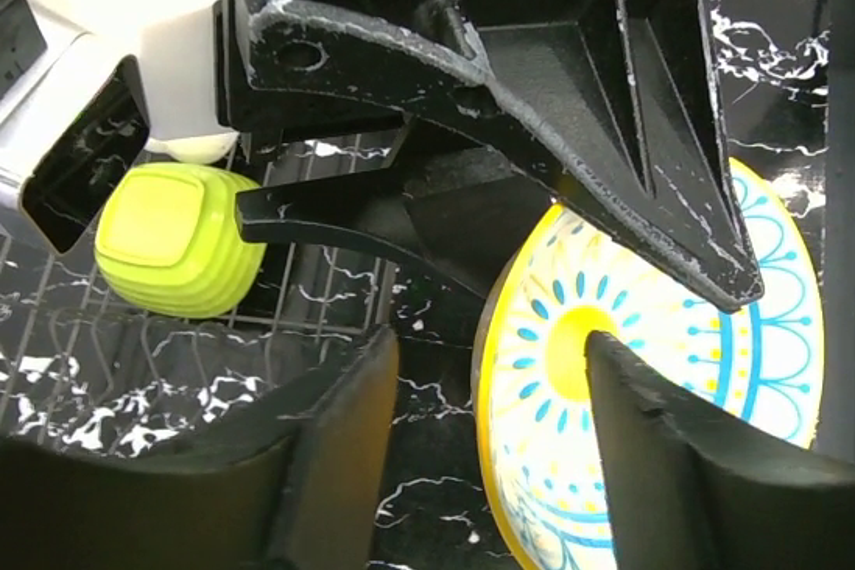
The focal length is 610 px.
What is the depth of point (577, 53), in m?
0.137
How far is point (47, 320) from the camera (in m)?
0.426
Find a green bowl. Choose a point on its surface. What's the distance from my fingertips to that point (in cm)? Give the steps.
Where the fingertips would meet: at (492, 346), depth ≈ 14.9 cm
Green bowl: at (172, 253), depth ≈ 35.7 cm
Ahead = object depth - fingertip depth = 35.7 - 14.9 = 20.8 cm
Right of the fingertips ≈ -19.3 cm
Down from the fingertips ≈ -2.8 cm
Distance = sqrt(ahead^2 + right^2 + down^2) = sqrt(20.8^2 + (-19.3)^2 + (-2.8)^2) = 28.5 cm
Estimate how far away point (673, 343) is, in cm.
18.0
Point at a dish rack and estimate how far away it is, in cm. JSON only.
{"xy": [102, 377], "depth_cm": 41.1}
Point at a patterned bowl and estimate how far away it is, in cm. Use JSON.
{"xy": [572, 284], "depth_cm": 16.5}
